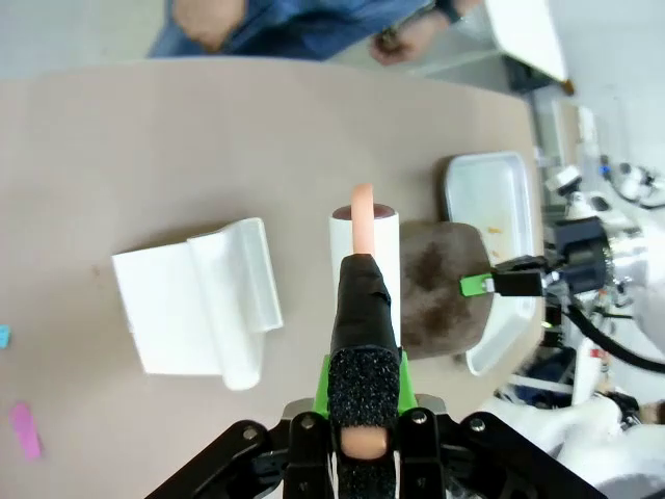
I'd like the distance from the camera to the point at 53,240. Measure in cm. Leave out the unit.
23.5

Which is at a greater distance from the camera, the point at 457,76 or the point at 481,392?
point at 457,76

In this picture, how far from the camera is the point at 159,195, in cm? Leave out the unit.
29.1

